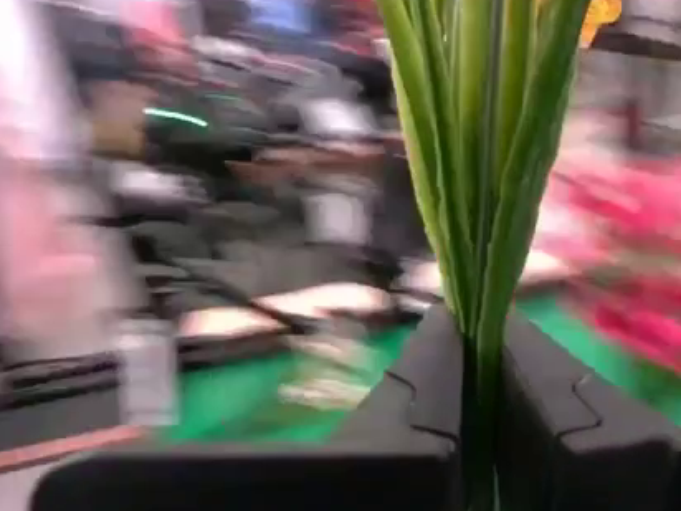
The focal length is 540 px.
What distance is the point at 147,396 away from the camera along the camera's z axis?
2.610ft

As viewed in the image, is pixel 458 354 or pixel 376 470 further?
pixel 458 354

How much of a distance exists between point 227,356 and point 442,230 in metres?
0.836

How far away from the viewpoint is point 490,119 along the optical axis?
3.42 inches

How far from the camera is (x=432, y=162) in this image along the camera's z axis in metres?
0.092

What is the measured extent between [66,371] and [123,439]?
231mm

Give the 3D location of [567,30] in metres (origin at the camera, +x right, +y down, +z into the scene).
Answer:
(0.037, -0.037, 0.082)

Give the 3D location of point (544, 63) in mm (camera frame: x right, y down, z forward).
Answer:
(34, -32, 83)

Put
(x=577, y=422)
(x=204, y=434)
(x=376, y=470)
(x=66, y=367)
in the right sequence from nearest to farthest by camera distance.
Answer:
(x=376, y=470), (x=577, y=422), (x=204, y=434), (x=66, y=367)

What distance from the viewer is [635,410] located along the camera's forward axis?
0.197 ft

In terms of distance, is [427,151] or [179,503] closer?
[179,503]

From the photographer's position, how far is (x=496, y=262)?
90 mm

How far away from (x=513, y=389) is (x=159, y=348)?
81.6cm

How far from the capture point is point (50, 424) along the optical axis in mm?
818

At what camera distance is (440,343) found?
3.30 inches

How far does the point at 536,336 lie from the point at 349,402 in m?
0.678

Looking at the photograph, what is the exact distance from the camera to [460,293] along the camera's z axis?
9.3 cm

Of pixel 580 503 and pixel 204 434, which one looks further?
pixel 204 434

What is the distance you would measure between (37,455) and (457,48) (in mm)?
848

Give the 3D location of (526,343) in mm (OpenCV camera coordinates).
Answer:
(30, 14, 82)

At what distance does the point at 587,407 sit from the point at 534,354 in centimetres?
1.6

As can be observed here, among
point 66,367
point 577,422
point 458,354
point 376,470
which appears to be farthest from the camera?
point 66,367

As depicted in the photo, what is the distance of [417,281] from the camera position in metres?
0.855
